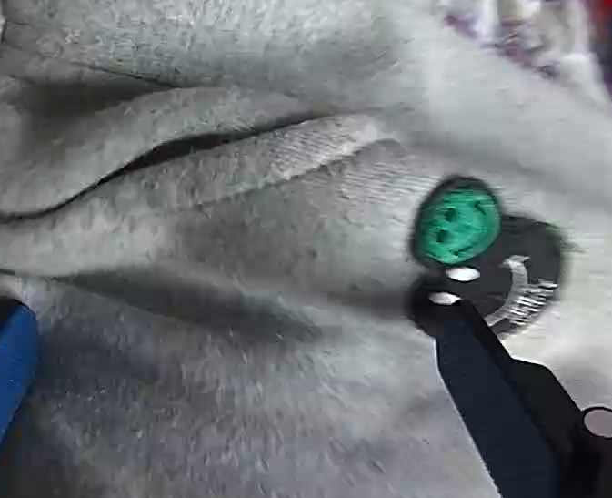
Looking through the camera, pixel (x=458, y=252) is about 12 cm away.
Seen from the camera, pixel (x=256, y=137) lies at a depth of 11 cm.
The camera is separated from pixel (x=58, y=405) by 11 cm.
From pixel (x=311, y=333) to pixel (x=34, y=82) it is 8 cm.
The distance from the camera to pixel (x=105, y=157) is 10 cm.
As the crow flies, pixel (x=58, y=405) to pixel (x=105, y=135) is 6 cm.
